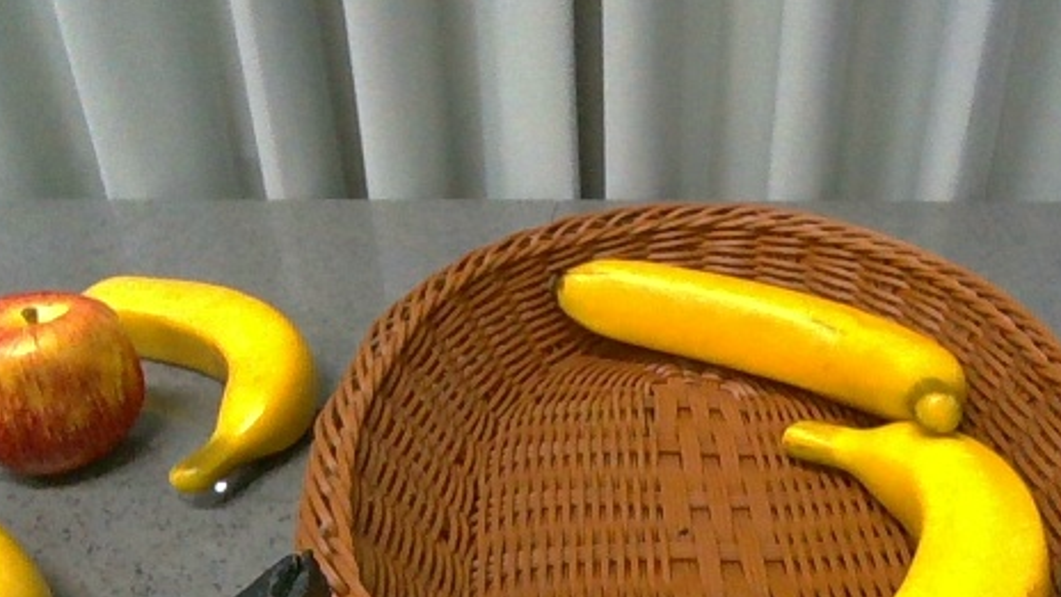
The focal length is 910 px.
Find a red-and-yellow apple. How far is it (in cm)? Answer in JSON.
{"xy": [40, 376], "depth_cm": 34.1}
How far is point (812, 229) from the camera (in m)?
0.42
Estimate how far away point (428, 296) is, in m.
0.37
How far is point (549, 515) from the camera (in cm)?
33.3
